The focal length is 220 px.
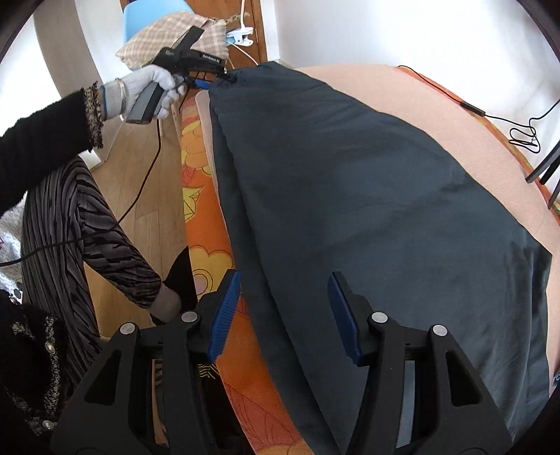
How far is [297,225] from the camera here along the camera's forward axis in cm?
18.1

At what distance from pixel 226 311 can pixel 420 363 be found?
0.088 m

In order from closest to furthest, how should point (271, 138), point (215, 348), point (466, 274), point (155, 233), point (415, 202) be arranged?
point (215, 348) → point (466, 274) → point (415, 202) → point (271, 138) → point (155, 233)

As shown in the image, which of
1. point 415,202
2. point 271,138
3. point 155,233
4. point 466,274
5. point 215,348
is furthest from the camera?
point 155,233

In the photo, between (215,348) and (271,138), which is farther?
(271,138)

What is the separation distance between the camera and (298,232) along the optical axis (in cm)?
17.8

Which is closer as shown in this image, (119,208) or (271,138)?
(271,138)

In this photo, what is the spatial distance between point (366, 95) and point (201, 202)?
1.027 feet

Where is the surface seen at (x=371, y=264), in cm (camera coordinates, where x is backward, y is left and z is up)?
(-15.8, -7.0, -3.1)

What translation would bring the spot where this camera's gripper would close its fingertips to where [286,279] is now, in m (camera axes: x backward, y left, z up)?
(-0.028, -0.003, -0.004)

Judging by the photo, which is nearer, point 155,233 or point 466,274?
point 466,274

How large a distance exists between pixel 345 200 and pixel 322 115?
0.146m

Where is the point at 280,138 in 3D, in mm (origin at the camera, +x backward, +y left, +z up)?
(-245, 1, 102)

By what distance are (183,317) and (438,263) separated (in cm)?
18.7

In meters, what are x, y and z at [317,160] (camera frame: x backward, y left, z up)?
(-0.221, -0.037, 0.068)

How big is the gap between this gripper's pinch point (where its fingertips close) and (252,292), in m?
0.040

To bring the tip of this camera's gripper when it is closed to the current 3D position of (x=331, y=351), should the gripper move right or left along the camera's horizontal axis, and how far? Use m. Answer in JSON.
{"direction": "right", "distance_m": 0.032}

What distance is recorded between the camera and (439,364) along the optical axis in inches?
1.89

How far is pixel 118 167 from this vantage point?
3.315 feet

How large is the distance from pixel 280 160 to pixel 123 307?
773 millimetres

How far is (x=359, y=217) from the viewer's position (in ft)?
0.590

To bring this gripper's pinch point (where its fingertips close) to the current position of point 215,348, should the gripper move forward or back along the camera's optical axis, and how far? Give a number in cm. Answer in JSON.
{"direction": "back", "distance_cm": 5.8}

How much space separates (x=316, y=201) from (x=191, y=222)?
123 millimetres

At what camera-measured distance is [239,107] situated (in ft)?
0.971

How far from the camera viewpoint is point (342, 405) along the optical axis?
104mm

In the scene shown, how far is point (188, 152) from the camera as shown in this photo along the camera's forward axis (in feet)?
0.858

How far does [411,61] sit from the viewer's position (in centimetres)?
43.6
